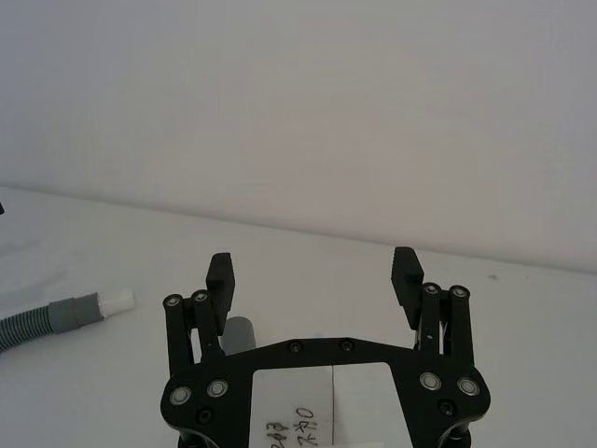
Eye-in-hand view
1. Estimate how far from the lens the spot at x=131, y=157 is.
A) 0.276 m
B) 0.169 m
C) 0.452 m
C
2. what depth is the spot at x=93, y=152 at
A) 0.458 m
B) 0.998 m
A
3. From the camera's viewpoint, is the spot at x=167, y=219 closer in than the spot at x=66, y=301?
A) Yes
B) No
B
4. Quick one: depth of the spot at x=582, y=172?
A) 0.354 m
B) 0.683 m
A
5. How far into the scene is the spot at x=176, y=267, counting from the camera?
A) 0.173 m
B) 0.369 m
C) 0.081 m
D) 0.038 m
B
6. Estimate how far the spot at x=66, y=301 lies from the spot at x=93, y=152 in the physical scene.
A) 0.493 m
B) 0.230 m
B
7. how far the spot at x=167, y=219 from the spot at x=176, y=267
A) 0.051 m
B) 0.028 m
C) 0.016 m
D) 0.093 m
D
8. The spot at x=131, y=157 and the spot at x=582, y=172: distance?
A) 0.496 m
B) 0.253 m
A
